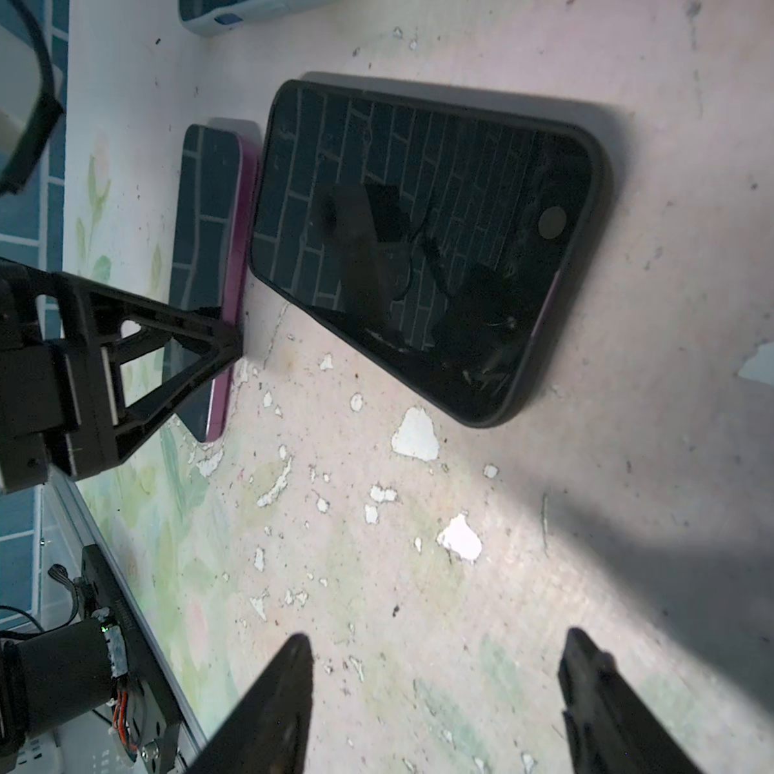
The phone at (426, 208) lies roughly 0.112 metres from the fingertips.
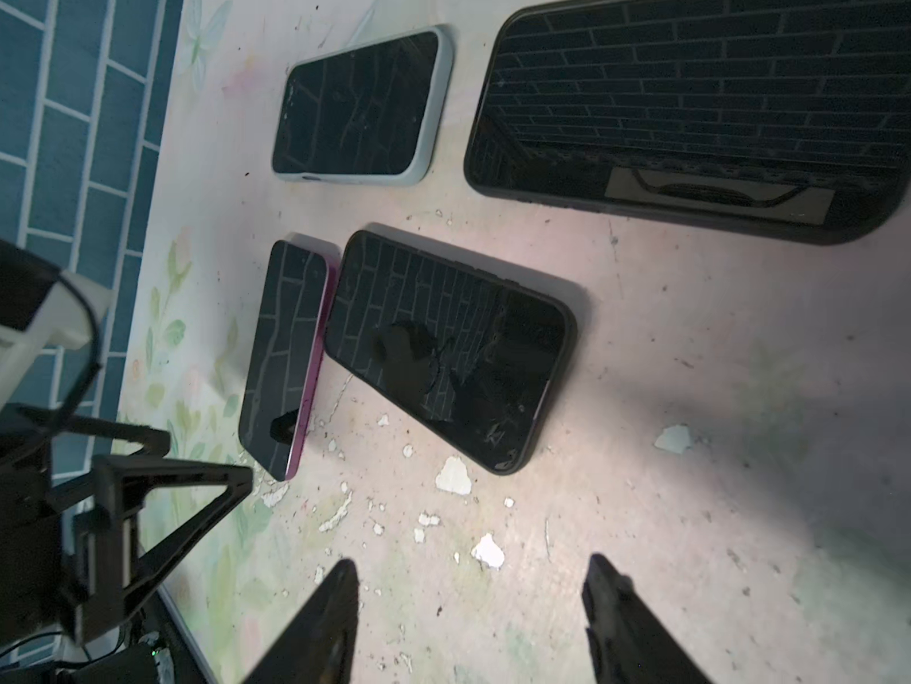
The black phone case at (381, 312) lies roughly 0.145 metres from the fingertips.
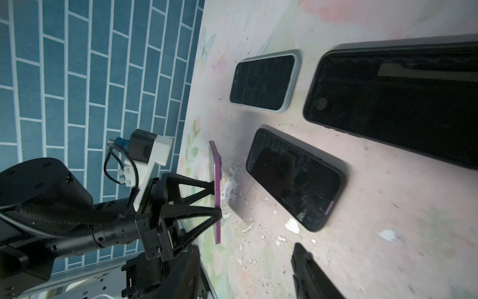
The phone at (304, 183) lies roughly 0.135 metres from the fingertips.
